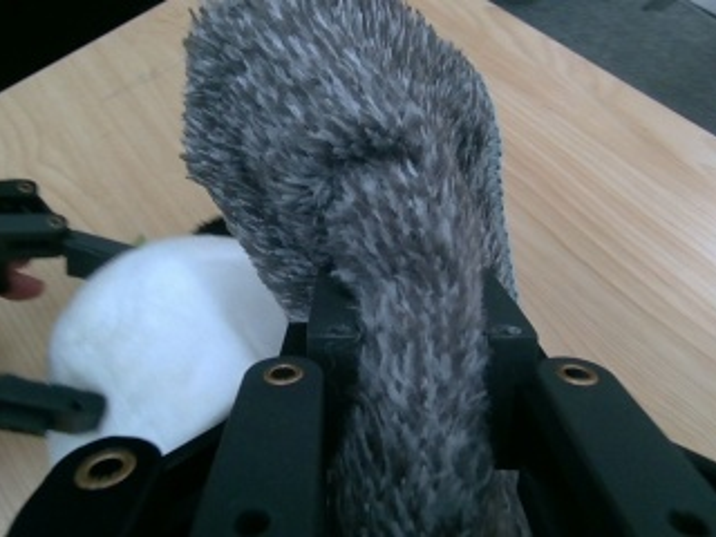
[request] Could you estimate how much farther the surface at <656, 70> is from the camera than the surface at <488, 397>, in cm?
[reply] 110.6 centimetres
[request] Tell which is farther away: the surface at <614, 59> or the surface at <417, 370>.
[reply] The surface at <614, 59>
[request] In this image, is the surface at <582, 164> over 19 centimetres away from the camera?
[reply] Yes
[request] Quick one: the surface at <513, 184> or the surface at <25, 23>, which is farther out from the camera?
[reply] The surface at <25, 23>
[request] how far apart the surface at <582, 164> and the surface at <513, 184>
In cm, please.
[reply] 4.8 centimetres
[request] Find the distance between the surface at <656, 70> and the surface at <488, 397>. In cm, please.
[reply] 141.1 centimetres
